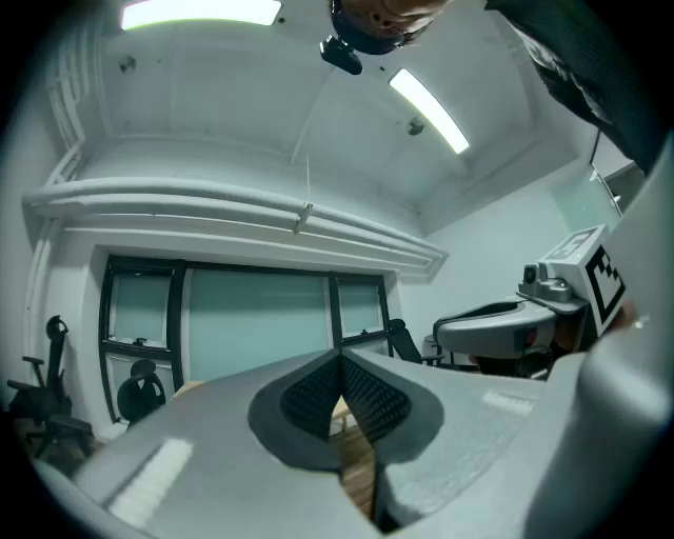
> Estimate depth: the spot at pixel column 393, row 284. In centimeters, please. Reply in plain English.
The spot at pixel column 393, row 284 sits 226.9 centimeters from the camera.
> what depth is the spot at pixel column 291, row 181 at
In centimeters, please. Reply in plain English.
The distance from the camera to the spot at pixel column 291, row 181 is 177.3 centimeters.
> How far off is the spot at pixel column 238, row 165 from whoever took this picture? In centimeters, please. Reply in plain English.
The spot at pixel column 238, row 165 lies at roughly 144.4 centimeters from the camera.
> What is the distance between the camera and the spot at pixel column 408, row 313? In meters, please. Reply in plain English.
The spot at pixel column 408, row 313 lies at roughly 2.188 meters from the camera.
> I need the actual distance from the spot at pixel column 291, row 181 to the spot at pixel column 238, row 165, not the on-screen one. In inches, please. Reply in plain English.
The spot at pixel column 238, row 165 lies at a distance from the spot at pixel column 291, row 181 of about 25.8 inches.
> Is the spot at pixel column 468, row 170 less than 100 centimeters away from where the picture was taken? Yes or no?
No
